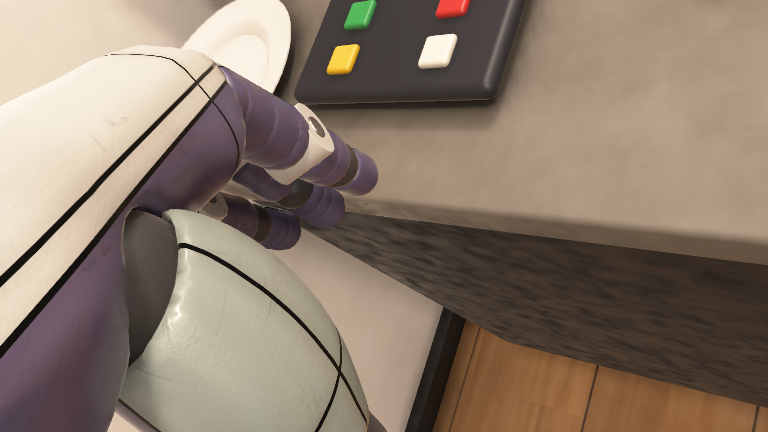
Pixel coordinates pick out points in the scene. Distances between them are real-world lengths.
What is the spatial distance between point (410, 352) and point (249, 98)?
1288mm

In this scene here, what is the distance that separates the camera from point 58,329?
6.2cm

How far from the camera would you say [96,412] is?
68 mm

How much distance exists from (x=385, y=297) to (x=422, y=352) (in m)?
0.196

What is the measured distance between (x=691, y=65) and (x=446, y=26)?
0.181 metres

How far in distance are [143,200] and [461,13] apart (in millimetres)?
437

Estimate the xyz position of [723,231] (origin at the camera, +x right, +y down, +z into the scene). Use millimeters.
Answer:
(182, 8, 343)

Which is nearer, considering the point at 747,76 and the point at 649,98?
the point at 747,76

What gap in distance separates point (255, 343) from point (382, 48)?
47.1cm

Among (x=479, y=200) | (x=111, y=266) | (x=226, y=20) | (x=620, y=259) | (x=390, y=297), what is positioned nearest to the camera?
(x=111, y=266)

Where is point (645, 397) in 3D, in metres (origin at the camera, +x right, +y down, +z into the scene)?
(0.488, 0.338, 1.196)

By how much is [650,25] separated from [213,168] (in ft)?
1.277

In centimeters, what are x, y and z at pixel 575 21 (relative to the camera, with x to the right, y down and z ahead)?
(13.6, -13.8, 45.6)

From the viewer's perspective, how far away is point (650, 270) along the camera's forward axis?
0.542 metres

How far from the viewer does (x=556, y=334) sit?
1.039 metres

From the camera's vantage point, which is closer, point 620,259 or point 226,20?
point 620,259

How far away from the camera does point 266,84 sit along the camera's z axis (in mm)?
628

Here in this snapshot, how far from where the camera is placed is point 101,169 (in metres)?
0.080

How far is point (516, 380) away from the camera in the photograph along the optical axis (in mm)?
1356

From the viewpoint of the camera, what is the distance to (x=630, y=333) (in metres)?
0.829

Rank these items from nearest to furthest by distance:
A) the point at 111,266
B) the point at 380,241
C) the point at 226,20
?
the point at 111,266, the point at 226,20, the point at 380,241

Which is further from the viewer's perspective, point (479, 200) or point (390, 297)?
point (390, 297)

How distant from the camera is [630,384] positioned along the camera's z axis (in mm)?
1221
